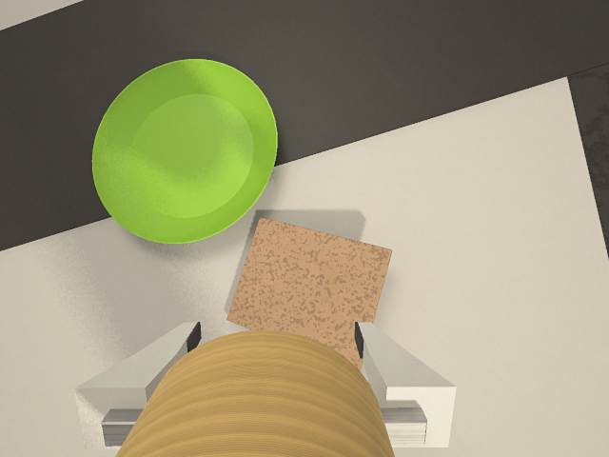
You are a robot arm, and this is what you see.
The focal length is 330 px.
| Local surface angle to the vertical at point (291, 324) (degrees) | 77 deg |
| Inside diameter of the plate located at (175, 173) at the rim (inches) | 6.3 inches |
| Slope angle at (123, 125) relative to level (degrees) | 31 deg |
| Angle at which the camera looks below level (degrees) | 78 deg |
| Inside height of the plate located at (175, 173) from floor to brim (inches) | 0.6 inches |
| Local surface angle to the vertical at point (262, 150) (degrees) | 60 deg |
